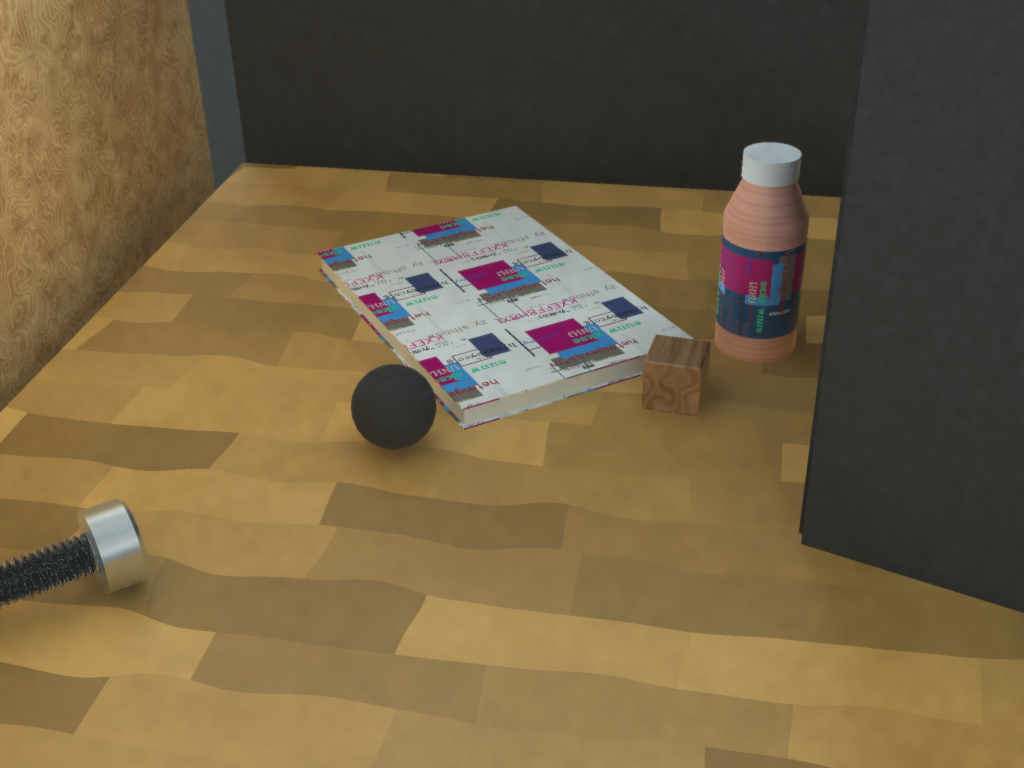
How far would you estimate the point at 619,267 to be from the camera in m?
0.816

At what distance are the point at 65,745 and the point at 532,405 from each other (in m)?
0.293

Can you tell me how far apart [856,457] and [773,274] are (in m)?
0.169

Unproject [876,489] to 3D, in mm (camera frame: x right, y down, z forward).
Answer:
(155, 45, 543)

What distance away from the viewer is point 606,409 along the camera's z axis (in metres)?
0.675

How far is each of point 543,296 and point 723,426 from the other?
0.152 meters

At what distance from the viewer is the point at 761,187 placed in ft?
2.195

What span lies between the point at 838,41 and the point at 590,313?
0.987 feet

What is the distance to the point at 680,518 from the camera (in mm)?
595

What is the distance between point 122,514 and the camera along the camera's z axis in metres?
0.544

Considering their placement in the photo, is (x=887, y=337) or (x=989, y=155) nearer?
(x=989, y=155)

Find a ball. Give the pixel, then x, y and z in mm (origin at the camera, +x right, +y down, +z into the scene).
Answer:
[393,406], at (-57, 11, 620)

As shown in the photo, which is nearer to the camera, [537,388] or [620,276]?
[537,388]

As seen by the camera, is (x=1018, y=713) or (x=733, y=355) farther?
(x=733, y=355)

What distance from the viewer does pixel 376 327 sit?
29.54 inches

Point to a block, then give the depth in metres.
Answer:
(676, 375), 0.657 metres

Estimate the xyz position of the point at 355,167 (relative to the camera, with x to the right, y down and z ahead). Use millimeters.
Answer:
(-122, -169, 1001)

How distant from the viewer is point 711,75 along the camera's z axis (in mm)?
909

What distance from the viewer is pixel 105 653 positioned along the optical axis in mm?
526
